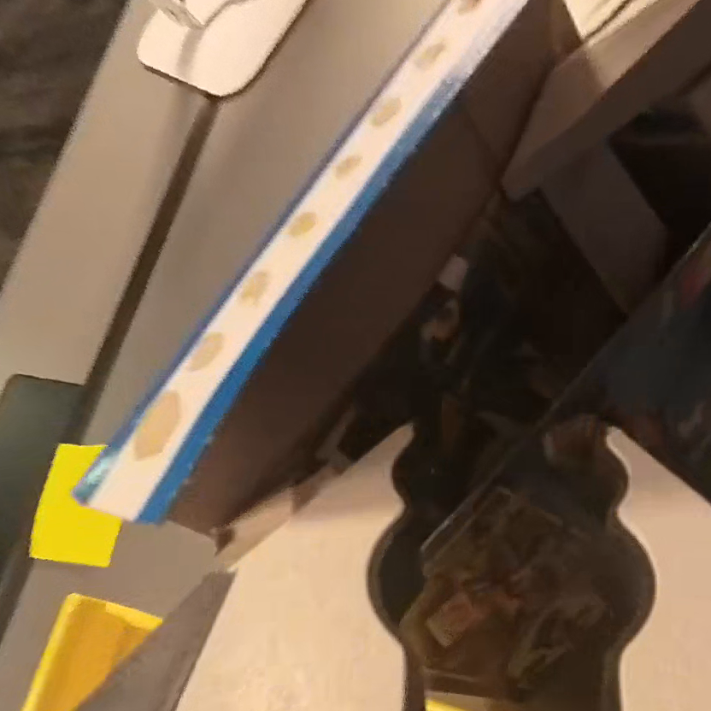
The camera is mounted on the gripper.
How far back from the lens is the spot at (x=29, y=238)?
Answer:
26.4 inches.
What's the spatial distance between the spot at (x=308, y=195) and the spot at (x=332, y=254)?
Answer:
0.8 inches.
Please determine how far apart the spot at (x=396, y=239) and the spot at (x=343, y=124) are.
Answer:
14.7 inches.
